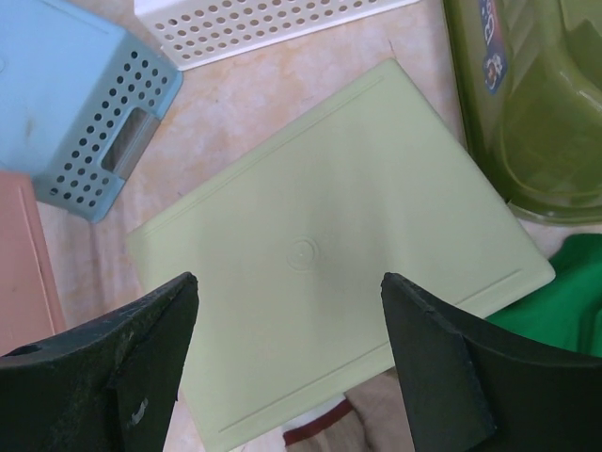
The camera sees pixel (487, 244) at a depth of 0.233 meters.
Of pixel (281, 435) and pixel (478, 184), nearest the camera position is pixel (478, 184).
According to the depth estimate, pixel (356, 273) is 0.253 meters from the camera.
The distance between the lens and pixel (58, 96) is 0.360 meters.
